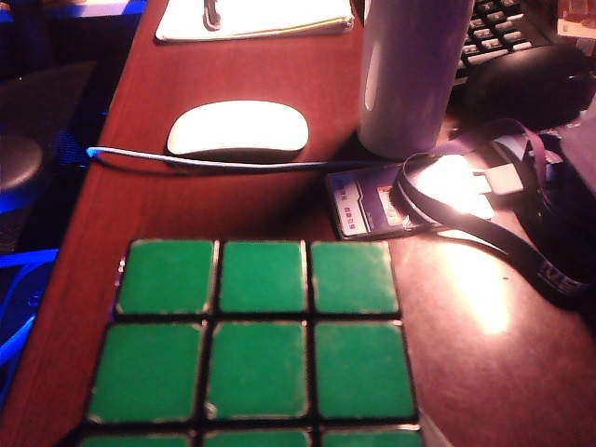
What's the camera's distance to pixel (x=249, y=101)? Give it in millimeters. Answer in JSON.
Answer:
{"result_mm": 392}
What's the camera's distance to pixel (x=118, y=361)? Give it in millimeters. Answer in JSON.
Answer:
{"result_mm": 76}
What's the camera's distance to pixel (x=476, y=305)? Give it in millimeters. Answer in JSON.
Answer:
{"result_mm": 249}
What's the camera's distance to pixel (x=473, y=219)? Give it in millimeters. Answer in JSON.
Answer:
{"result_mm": 277}
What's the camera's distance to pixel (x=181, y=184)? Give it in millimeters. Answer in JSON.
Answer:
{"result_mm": 322}
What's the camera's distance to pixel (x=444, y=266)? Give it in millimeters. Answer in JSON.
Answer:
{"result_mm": 267}
